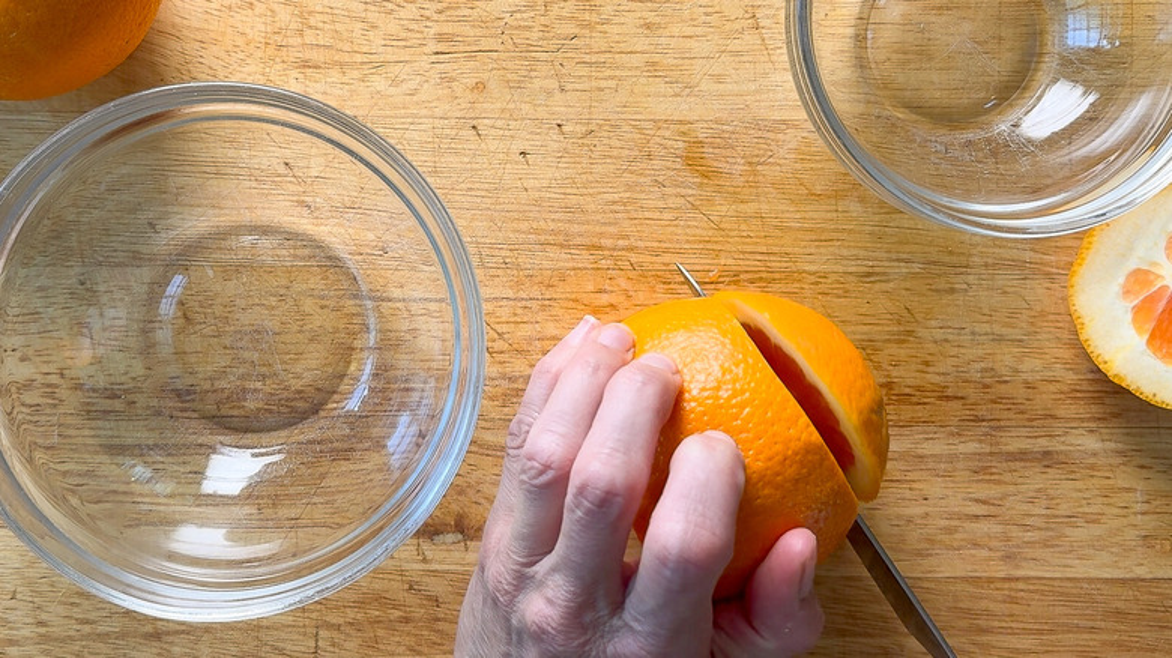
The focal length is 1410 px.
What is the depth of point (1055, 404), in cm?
46.2
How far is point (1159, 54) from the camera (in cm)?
46.0
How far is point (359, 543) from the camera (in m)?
0.459
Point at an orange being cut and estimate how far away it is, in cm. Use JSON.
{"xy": [770, 415], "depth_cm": 37.9}
